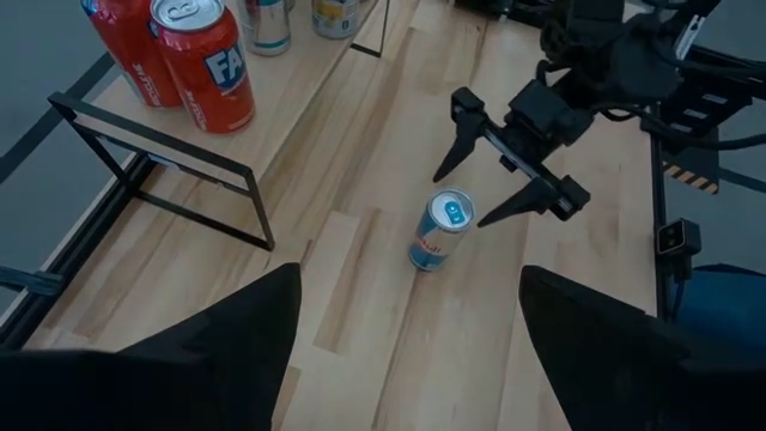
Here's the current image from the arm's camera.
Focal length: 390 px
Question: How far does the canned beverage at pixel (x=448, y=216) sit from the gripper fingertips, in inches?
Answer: 11.8 in

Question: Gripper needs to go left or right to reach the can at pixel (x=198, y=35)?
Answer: left

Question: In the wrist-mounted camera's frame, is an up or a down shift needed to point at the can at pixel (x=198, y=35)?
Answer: up

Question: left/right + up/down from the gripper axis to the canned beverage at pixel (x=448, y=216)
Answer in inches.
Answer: right 2.1 in / down 3.1 in

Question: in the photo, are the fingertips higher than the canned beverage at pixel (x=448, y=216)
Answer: no

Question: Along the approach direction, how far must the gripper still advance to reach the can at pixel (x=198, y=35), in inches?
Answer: 8.9 in

